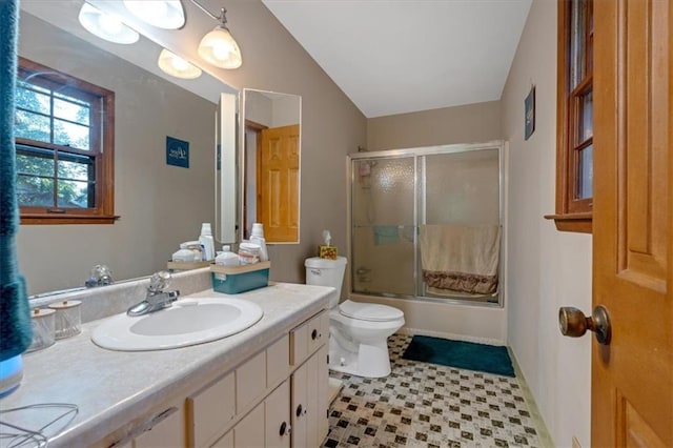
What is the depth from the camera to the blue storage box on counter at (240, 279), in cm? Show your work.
Edge pixels: (211, 279), (269, 276)
True size across the view ≈ 24.9 cm
Size in pixels = √((269 − 211)² + (279 − 276)²) = 58 px
Focal length ≈ 300 px
Distance from the camera = focal length × true size / size in pixels = 300 × 24.9 / 58 = 128.8 cm
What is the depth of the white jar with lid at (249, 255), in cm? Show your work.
Edge pixels: (237, 253), (260, 253)
True size across the view ≈ 10.0 cm
Size in pixels = 260 − 237 = 23 px
Distance from the camera = focal length × true size / size in pixels = 300 × 10.0 / 23 = 130.4 cm
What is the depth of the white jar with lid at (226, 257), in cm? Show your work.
Edge pixels: (214, 259), (240, 259)
True size across the view ≈ 11.2 cm
Size in pixels = 240 − 214 = 26 px
Distance from the camera = focal length × true size / size in pixels = 300 × 11.2 / 26 = 129.2 cm
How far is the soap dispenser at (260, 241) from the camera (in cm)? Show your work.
Edge pixels: (254, 222), (261, 261)
True size across the view ≈ 19.0 cm
Size in pixels = √((261 − 254)² + (261 − 222)²) = 40 px
Distance from the camera = focal length × true size / size in pixels = 300 × 19.0 / 40 = 142.5 cm
